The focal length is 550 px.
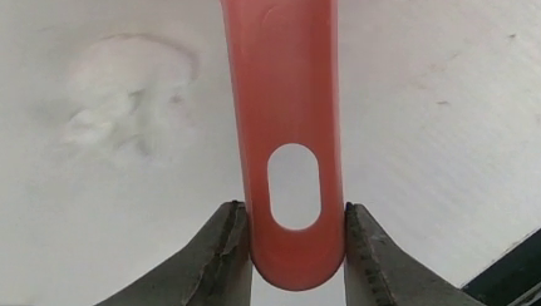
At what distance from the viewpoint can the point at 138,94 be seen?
23.8 cm

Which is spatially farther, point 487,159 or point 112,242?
point 112,242

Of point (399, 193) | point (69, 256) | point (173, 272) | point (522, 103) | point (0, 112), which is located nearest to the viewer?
point (173, 272)

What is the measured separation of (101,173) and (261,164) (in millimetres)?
145

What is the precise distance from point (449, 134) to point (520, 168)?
32 millimetres

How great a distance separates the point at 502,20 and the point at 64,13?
6.88 inches

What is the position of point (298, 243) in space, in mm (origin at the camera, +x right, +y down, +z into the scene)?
(7, 23, 137)

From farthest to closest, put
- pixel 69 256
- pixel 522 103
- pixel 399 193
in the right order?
pixel 69 256, pixel 399 193, pixel 522 103

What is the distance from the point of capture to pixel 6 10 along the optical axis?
23.6 cm

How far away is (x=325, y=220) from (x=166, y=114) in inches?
4.90

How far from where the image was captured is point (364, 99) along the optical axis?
217 mm

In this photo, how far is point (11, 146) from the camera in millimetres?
263

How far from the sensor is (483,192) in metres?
0.222

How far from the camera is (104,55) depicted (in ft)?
0.769

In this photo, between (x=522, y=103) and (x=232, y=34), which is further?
(x=522, y=103)

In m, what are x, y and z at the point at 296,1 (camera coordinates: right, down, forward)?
(0.006, -0.034, 0.123)

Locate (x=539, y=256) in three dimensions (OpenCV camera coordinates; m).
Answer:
(0.118, 0.045, 0.231)

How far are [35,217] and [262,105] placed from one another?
0.191 m

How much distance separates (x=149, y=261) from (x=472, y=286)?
0.504 ft

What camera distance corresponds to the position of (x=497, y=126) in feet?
0.688

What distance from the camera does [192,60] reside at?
22.7cm

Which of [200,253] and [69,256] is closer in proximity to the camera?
[200,253]

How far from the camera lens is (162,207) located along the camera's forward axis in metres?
0.258
